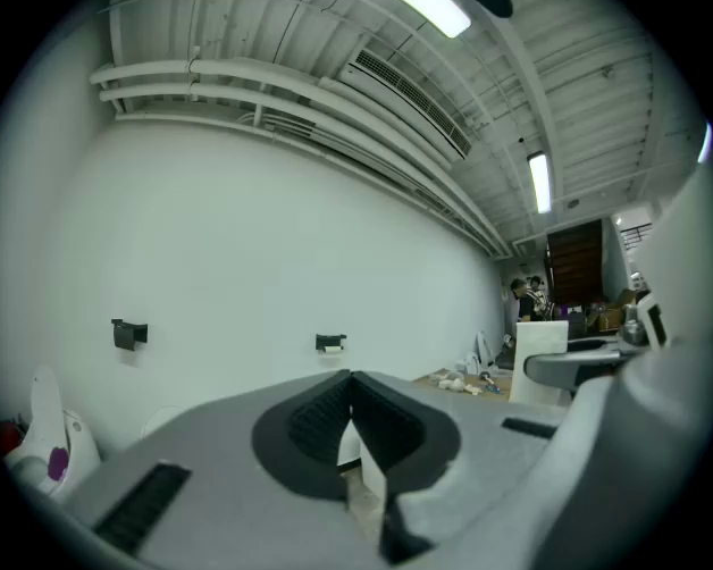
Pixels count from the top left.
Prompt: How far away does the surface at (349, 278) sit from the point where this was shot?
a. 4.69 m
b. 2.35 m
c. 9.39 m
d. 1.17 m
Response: d.

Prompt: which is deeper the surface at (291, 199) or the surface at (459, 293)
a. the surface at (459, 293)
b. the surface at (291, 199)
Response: a.

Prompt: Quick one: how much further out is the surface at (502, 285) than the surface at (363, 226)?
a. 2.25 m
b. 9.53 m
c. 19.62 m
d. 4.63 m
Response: a.

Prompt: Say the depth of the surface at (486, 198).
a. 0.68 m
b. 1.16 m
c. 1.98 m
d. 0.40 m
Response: c.

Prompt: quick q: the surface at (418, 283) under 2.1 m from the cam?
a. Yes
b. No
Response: a.

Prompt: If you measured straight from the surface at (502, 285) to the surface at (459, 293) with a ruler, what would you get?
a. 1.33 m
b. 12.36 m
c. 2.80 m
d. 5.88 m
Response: c.

